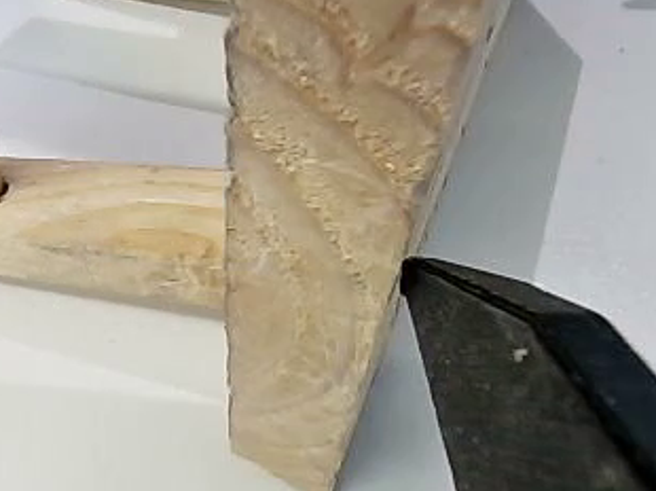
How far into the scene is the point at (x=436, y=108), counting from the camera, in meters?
Roughly 0.078m
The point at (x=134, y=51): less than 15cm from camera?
No
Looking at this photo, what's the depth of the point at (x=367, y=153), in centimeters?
Roughly 8.4cm
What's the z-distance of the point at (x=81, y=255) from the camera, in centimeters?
Roughly 17.3cm
